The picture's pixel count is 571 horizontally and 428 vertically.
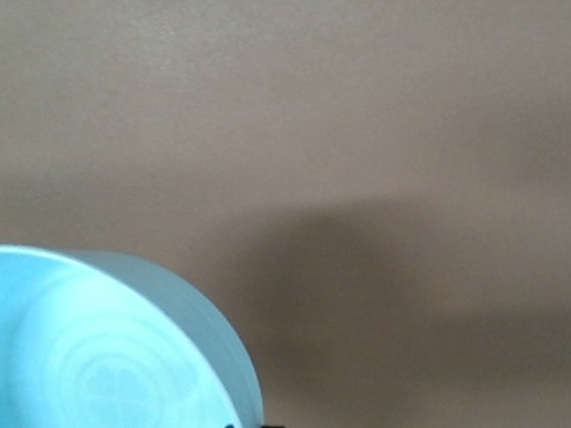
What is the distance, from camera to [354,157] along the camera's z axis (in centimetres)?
24.4

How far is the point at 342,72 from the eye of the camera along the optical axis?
238 millimetres

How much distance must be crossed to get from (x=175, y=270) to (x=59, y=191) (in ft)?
0.224

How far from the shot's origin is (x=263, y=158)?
25.5cm

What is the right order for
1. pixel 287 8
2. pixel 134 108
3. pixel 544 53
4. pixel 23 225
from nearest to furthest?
pixel 544 53, pixel 287 8, pixel 134 108, pixel 23 225

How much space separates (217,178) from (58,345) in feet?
0.353

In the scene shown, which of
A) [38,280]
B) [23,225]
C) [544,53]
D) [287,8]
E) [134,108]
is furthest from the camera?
[23,225]

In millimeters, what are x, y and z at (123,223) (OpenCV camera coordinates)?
(-77, 5, 281)

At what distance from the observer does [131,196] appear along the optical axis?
0.906ft

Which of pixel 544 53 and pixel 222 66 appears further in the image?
pixel 222 66

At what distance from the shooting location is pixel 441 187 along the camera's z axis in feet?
0.780

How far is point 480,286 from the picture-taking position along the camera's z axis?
24.2 centimetres

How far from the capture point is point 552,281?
23.3cm

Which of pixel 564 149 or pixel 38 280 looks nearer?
pixel 38 280

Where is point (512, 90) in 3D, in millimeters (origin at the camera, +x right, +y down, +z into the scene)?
(86, -47, 223)

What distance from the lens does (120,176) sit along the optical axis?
0.275 meters

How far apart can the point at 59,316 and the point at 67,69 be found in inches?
5.38

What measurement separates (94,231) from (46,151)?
4.4 centimetres

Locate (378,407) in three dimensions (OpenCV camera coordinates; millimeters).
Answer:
(43, 90, 267)

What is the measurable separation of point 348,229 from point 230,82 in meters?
0.080

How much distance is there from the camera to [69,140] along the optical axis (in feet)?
0.913

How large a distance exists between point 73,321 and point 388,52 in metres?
0.151
